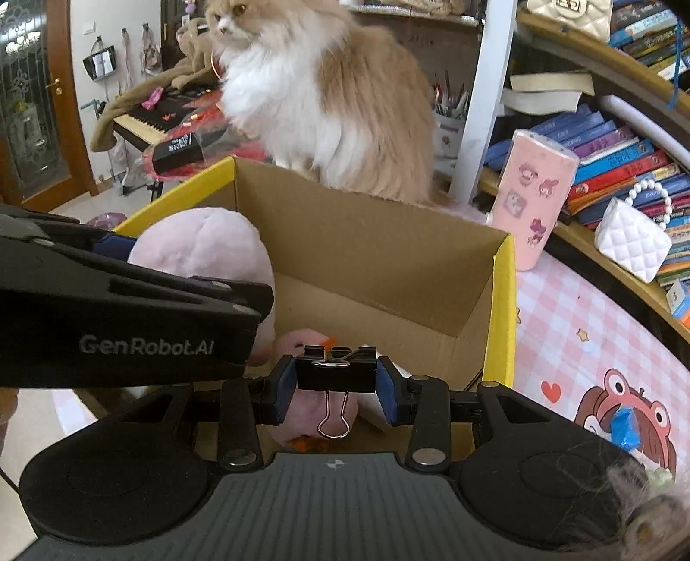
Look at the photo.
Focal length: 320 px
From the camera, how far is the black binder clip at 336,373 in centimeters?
12.2cm.

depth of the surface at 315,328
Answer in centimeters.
28.3cm.

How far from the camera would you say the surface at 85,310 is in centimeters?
4.5cm.

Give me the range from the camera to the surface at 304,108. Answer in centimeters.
33.9cm.

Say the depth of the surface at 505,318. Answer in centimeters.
14.8cm.

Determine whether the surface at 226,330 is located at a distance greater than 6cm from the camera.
Yep.

